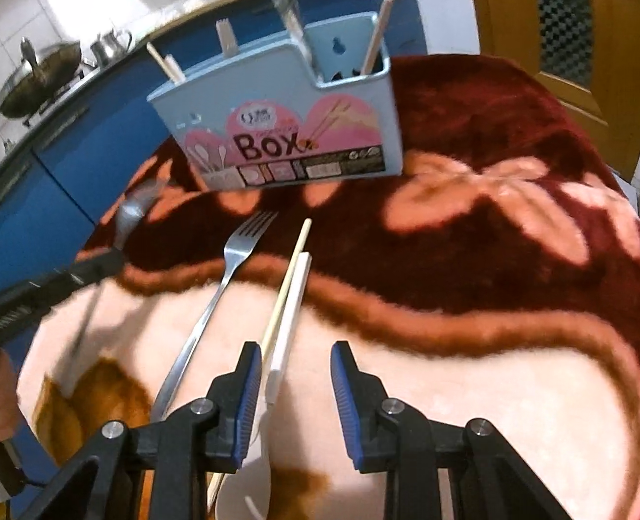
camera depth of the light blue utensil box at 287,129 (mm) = 201
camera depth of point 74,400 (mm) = 162
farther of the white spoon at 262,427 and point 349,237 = point 349,237
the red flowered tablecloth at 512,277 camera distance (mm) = 139
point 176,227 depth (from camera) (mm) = 249
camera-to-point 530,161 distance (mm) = 204
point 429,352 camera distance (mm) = 130
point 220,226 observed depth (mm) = 229
